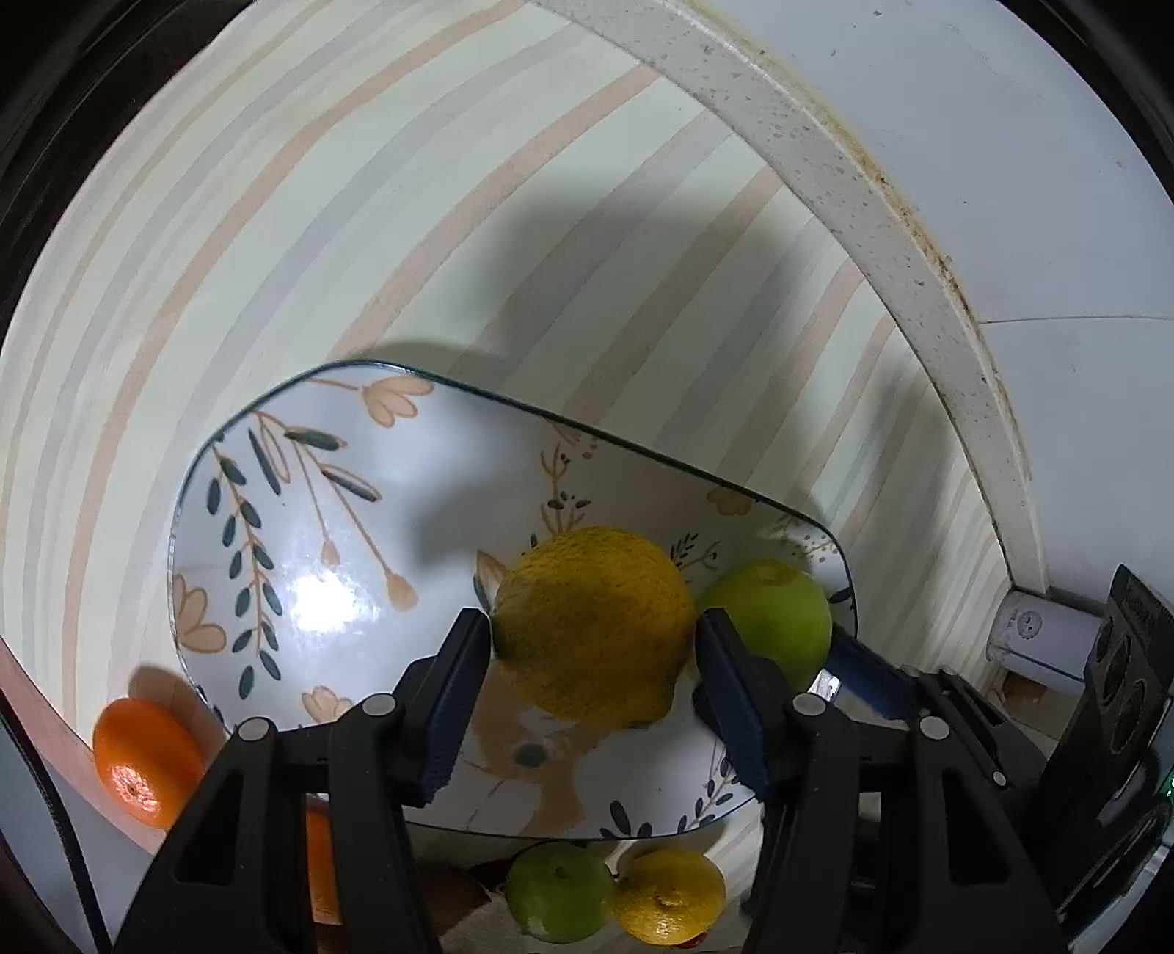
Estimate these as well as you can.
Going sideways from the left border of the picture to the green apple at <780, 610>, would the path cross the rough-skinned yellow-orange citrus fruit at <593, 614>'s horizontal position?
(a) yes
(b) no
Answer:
(a) yes
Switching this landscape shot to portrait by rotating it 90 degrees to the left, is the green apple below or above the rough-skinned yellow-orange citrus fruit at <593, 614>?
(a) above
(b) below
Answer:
(a) above
